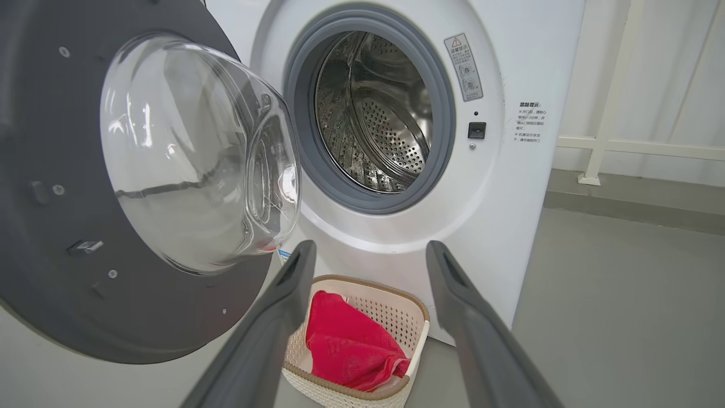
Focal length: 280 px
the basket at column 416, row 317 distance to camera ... 56.0 cm.
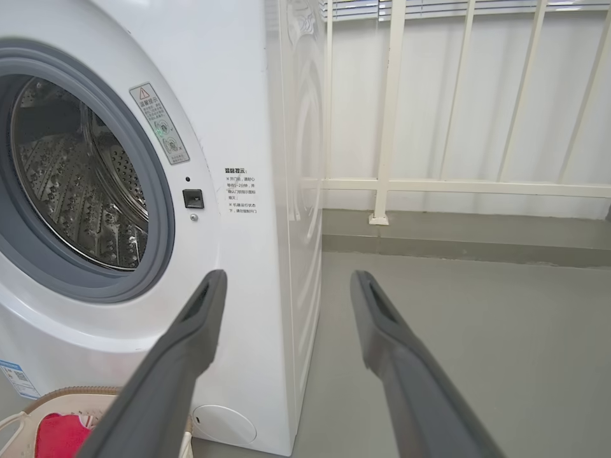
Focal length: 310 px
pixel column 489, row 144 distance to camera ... 116.8 cm.
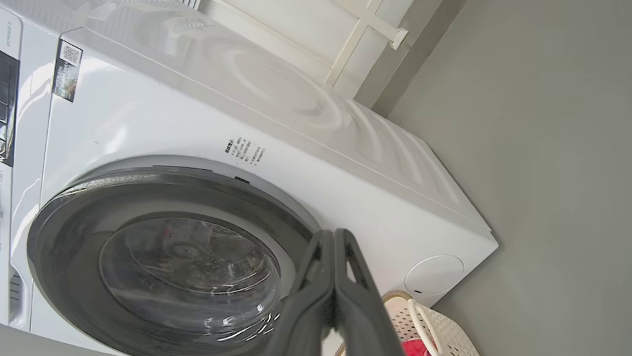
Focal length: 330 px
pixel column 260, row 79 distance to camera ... 60.9 cm.
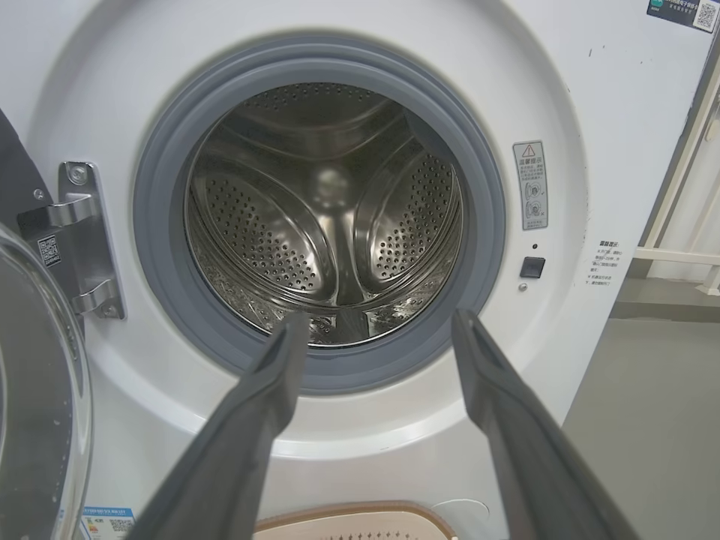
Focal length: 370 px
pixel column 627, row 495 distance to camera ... 64.3 cm.
